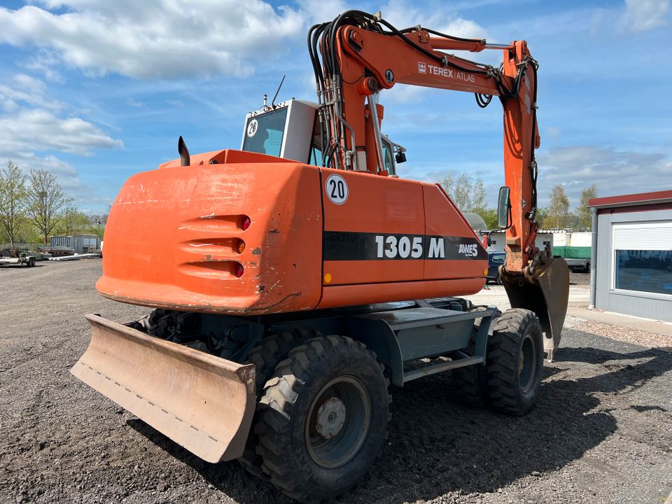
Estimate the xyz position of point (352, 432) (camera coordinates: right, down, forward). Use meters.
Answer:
(0.12, 1.34, 3.71)

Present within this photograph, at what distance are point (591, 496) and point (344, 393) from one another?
1.94 meters

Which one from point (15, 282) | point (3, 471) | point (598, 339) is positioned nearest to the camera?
point (3, 471)

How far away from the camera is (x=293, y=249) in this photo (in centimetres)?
323

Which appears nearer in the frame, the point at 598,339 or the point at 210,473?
the point at 210,473

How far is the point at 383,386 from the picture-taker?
3.77 m

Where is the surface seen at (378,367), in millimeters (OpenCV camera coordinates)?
(316, 861, 3752)

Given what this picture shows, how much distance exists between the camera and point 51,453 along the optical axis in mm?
4016

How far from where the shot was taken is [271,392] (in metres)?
3.18

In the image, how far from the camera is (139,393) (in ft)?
12.6

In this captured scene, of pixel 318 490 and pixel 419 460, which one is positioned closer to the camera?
pixel 318 490

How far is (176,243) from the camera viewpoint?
3.49m

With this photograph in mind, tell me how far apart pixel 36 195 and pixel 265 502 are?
54896 millimetres

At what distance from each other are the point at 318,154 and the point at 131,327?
7.96ft

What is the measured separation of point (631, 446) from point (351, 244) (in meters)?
3.33

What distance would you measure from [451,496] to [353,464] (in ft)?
2.35

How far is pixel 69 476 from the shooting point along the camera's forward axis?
3650mm

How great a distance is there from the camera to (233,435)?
2955 mm

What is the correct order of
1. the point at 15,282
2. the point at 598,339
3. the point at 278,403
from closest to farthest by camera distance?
the point at 278,403 → the point at 598,339 → the point at 15,282

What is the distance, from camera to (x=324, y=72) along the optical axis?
493cm

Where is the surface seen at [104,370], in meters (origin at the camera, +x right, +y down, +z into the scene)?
(-2.02, 1.03, 4.38)

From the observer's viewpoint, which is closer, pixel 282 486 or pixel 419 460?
pixel 282 486

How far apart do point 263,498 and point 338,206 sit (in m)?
2.08
